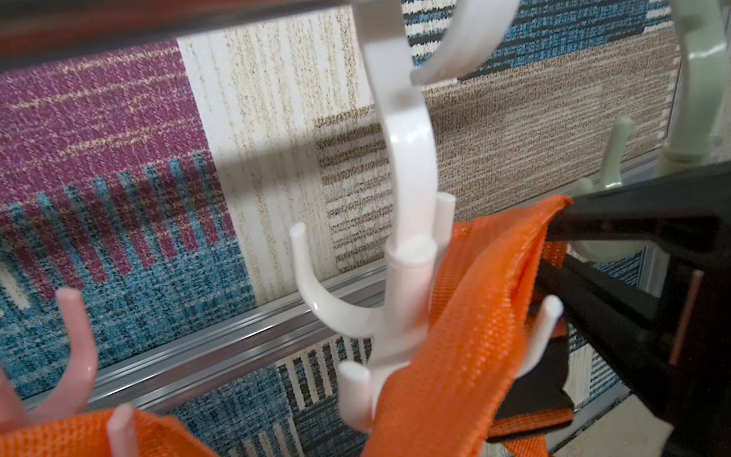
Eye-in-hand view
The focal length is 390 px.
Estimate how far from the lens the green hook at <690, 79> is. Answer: Estimated at 13.1 centimetres.
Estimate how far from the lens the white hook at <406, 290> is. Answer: Estimated at 11.0 centimetres.
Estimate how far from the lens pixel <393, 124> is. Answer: Estimated at 9.5 centimetres.
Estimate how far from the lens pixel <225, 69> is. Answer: Estimated at 25.7 centimetres.
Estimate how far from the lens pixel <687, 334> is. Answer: Estimated at 10.8 centimetres.
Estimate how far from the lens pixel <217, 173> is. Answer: Estimated at 27.3 centimetres.
